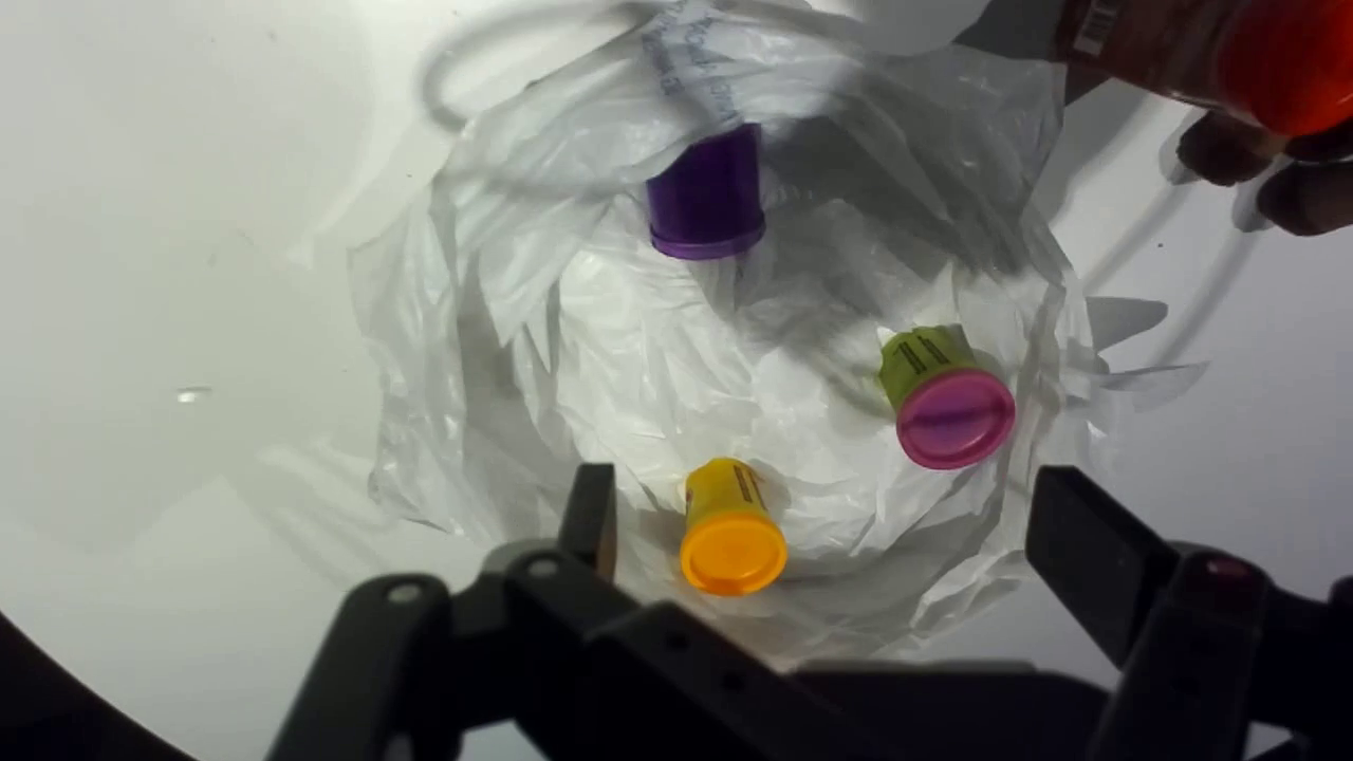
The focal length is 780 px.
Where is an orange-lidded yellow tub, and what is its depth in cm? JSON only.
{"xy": [731, 522], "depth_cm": 36.0}
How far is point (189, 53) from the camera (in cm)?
27.8
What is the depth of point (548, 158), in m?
0.247
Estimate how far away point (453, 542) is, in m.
0.421
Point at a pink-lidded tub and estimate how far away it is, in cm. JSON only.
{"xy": [944, 397], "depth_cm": 33.3}
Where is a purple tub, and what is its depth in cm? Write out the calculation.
Pixel: (705, 196)
Opposite edges: (646, 195), (760, 190)
Size in the image = √((760 − 646)² + (195 − 190)²) = 114 px
Actual size ≈ 4.3 cm
Distance = focal length × actual size / size in the image = 780 × 4.3 / 114 = 29.4 cm
